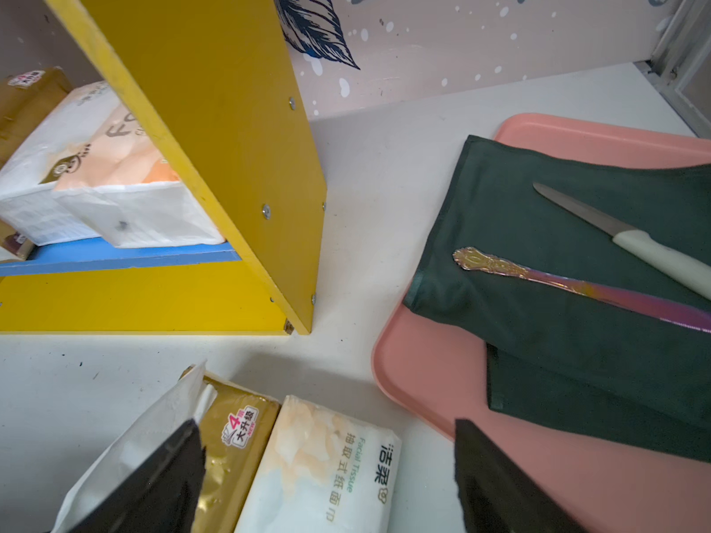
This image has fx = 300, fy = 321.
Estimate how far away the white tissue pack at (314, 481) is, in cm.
19.1
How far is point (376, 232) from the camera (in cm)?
35.6
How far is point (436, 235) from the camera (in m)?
0.31
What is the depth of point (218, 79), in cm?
16.5
